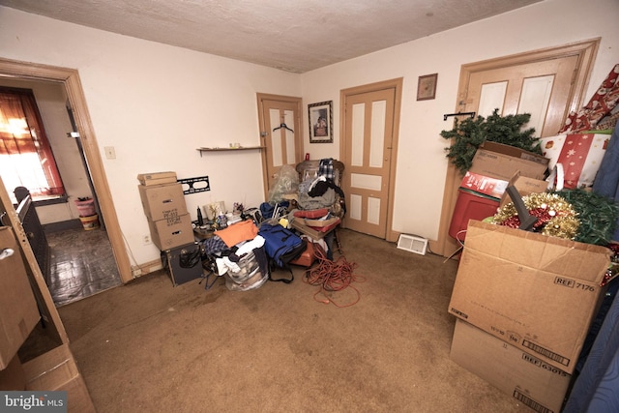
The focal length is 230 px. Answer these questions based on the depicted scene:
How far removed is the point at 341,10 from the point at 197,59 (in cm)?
173

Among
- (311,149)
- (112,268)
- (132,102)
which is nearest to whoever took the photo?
(132,102)

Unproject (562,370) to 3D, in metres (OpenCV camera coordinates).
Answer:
(1.21, 0.79, 1.11)

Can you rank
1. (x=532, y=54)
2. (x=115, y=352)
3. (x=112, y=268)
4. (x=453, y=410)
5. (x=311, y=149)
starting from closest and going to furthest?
(x=453, y=410)
(x=115, y=352)
(x=532, y=54)
(x=112, y=268)
(x=311, y=149)

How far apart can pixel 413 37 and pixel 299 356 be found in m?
3.16

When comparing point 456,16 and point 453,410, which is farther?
point 456,16

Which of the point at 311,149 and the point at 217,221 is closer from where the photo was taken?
the point at 217,221

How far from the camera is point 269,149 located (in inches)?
138

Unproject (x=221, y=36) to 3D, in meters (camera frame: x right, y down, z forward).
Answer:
(-0.86, -1.65, 2.26)

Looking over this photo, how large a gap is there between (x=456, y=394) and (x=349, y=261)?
1538 millimetres

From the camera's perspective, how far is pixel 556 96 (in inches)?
76.8

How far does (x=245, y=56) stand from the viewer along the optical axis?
2.85 meters

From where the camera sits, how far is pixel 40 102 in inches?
139

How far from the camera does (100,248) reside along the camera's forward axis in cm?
328

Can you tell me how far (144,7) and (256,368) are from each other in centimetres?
269

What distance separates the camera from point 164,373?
1501 mm

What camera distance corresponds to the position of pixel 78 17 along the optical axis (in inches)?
73.2

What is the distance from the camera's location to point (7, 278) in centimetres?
103

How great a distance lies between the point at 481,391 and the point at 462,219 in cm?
138

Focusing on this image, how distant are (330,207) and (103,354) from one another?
2.33m

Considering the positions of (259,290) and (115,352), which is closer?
(115,352)

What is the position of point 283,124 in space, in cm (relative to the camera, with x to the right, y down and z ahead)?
(-40, -127, 360)

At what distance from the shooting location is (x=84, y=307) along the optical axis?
7.01 ft
